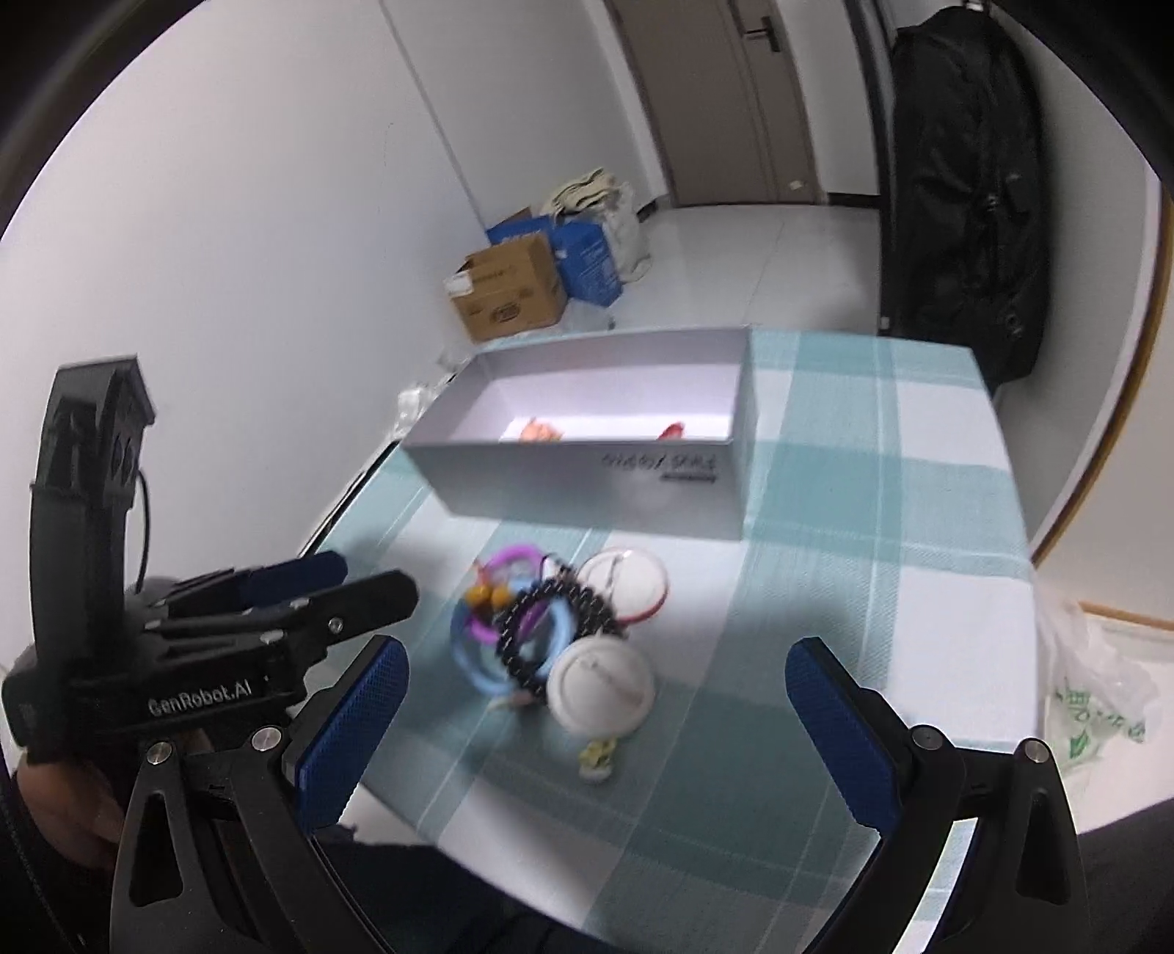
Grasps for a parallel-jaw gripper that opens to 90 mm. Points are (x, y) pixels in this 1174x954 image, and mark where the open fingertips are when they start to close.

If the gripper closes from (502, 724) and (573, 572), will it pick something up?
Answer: No

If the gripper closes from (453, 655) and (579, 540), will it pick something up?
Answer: No

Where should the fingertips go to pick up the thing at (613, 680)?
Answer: [[511, 710], [635, 601]]

